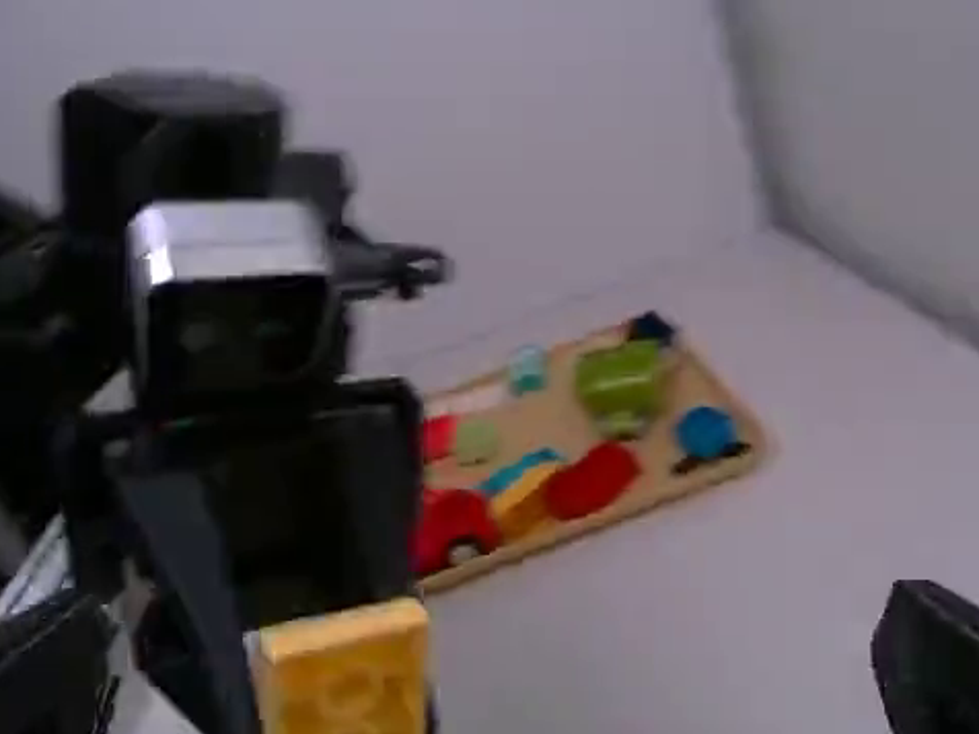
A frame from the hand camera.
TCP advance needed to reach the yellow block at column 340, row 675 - 0.039 meters.
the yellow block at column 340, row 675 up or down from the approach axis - Down.
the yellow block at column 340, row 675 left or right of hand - Left.
